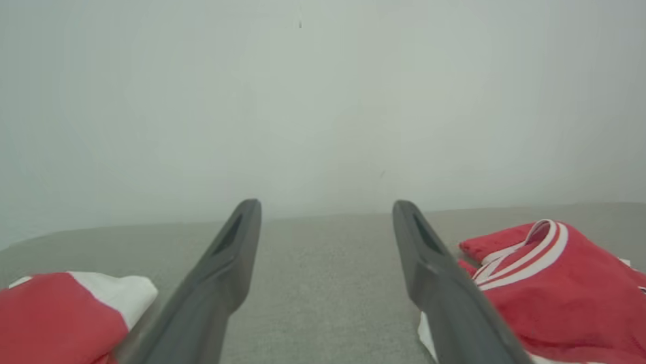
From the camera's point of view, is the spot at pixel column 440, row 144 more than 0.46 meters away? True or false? true
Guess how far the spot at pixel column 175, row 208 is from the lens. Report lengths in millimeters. It's roughly 585 millimeters from the lens.
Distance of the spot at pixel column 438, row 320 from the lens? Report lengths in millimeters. The camera is 77 millimeters from the spot at pixel column 438, row 320.
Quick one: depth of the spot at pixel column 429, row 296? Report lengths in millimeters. It's about 82 millimeters away.
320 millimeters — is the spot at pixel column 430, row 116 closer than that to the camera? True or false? false
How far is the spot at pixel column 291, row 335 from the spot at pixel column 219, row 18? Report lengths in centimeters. That's roughly 44.9 centimeters.
